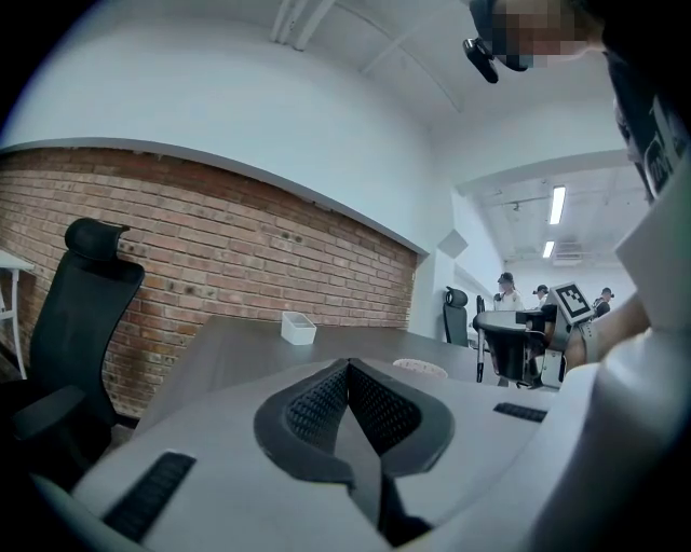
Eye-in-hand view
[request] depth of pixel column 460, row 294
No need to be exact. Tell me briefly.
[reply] Estimated at 128 cm.
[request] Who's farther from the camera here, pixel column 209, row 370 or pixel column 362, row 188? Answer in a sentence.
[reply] Pixel column 362, row 188 is deeper.
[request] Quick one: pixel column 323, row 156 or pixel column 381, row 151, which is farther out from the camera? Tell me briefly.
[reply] Looks like pixel column 381, row 151.
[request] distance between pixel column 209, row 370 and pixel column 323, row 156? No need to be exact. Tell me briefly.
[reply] Estimated: 103 cm.
